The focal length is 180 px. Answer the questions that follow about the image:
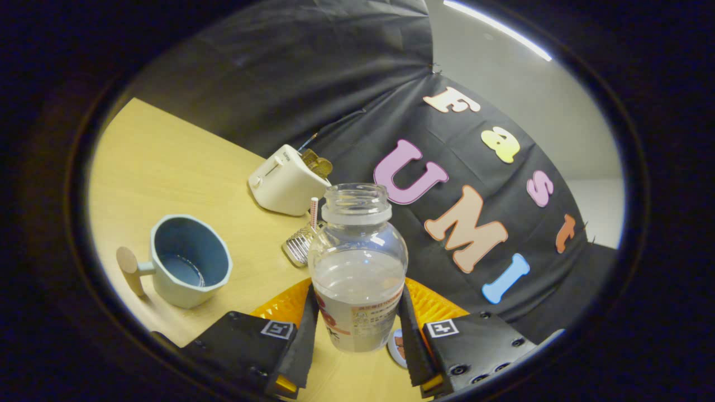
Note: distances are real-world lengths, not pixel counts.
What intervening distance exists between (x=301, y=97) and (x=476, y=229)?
1.124 metres

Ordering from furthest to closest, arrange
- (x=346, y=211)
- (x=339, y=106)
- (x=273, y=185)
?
(x=339, y=106) > (x=273, y=185) > (x=346, y=211)

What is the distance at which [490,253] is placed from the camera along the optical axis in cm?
62.4

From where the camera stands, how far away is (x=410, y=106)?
3.093ft

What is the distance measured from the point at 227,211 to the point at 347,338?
365mm

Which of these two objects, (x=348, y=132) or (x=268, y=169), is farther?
(x=348, y=132)

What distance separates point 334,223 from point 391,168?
79.5 centimetres

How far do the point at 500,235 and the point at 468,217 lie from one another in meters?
0.188

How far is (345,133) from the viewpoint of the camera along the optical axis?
103.6 cm

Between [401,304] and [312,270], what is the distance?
6.7 centimetres

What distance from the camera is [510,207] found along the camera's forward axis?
63.8 cm

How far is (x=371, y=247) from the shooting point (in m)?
0.099

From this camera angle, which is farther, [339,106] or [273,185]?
[339,106]

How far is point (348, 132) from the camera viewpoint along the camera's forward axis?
1030 millimetres

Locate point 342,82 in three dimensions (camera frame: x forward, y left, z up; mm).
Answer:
(818, 118, 837)

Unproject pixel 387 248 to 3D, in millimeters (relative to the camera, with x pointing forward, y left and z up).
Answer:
(101, -14, -27)

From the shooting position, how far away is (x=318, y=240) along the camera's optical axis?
4.22 inches

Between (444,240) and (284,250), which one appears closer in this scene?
(284,250)

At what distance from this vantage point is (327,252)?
0.100 metres

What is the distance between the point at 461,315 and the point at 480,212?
29.45 inches

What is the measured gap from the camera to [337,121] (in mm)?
1068

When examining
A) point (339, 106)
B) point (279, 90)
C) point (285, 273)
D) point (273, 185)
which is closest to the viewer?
point (285, 273)

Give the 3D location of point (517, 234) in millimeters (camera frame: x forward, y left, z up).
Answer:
(605, -707, -137)
